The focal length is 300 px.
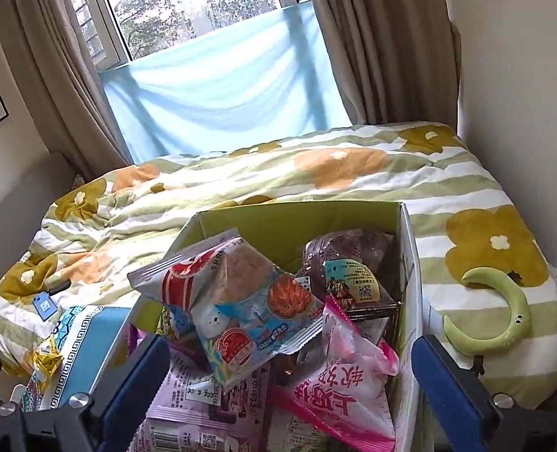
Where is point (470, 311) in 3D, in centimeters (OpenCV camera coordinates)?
(34.5, 14.5, 43.4)

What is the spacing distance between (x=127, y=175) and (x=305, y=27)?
105.5 centimetres

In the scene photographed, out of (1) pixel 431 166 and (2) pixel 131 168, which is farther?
(2) pixel 131 168

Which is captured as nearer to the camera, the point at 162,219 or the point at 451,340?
the point at 451,340

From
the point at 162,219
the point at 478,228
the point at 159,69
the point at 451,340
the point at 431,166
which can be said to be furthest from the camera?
the point at 159,69

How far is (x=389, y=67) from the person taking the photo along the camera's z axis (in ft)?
3.495

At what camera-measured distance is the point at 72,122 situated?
4.143 feet

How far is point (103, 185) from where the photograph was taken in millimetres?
1196

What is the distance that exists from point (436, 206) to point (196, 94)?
1.226 m

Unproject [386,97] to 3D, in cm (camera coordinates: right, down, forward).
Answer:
(46.3, -57.5, 115.6)

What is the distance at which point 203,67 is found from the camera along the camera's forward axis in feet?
4.164

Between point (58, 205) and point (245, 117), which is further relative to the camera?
point (245, 117)

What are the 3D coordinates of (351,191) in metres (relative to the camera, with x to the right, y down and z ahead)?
(0.201, -0.097, 0.795)

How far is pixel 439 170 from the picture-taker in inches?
29.73

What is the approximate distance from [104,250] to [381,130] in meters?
1.150

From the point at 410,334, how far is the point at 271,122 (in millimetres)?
1383

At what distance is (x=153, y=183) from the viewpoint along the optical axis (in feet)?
3.726

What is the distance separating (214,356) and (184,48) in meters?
1.490

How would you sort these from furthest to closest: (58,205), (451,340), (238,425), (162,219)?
(58,205) → (162,219) → (451,340) → (238,425)

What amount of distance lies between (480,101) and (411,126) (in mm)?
314

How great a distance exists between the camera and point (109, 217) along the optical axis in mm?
1120

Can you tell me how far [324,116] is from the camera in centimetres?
138.0

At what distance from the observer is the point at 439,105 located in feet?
3.628
